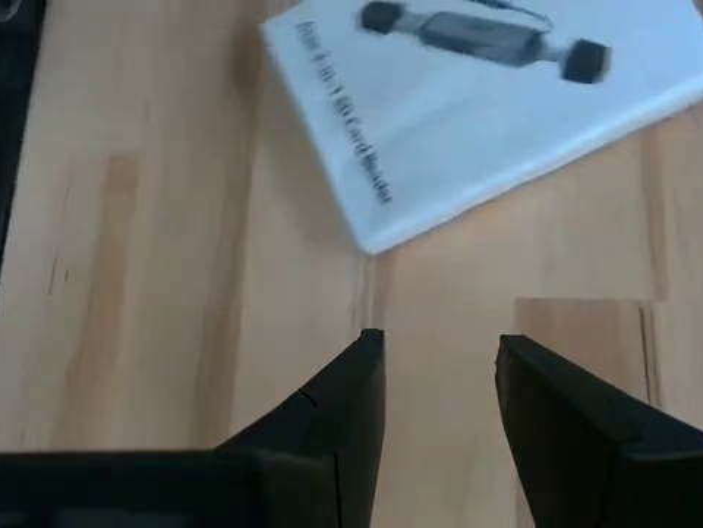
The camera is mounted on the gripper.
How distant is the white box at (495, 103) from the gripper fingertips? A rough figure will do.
Approx. 7 cm.

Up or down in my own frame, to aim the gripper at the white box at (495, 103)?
Up.

